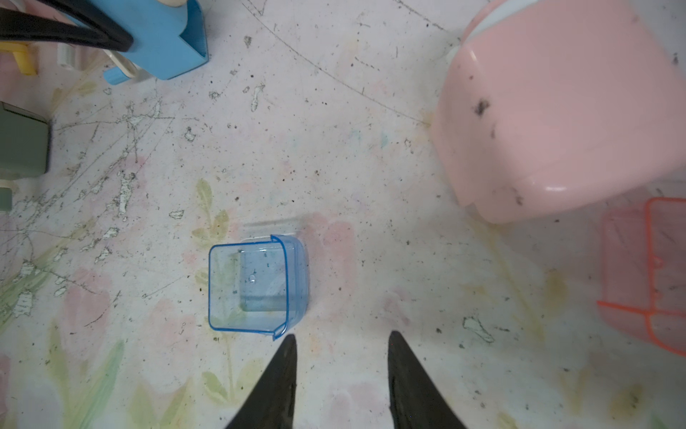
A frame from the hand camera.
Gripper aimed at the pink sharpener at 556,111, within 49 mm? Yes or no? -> No.
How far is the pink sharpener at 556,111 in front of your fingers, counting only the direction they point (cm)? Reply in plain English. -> Moving straight along its axis, the tool tip reaches the level of the pink sharpener at 556,111 after 1.8 cm.
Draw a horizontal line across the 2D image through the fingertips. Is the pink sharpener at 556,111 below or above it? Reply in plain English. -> In the 2D image, the pink sharpener at 556,111 is above the fingertips.
